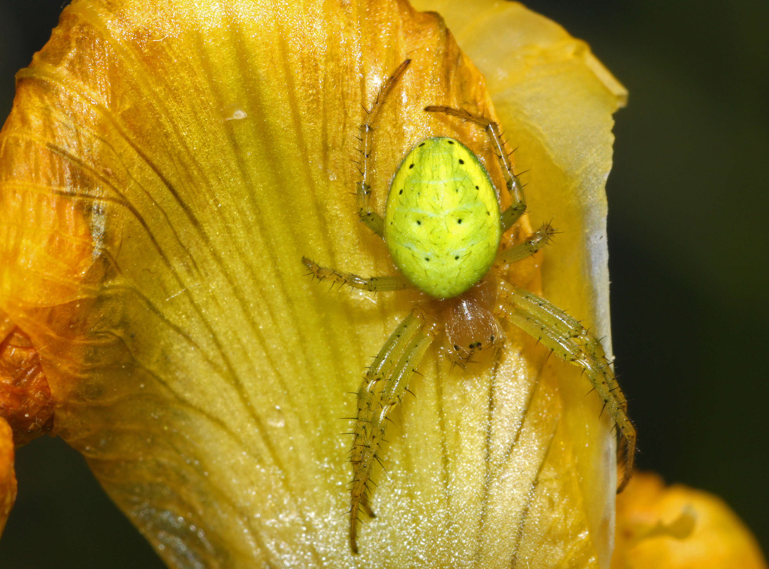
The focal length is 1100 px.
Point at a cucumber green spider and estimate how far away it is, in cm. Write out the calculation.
Position in the image: (456, 283)
Opposite edges: (356, 551), (406, 64)
Size in pixels = √((406 - 356)² + (551 - 64)²) = 490 px
Physical size ≈ 1.6 cm
Distance = focal length · physical size / size in pixels = 1100 · 1.6 / 490 = 3.6 cm
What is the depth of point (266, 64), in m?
0.033
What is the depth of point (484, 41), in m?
0.036
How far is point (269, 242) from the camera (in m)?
0.033
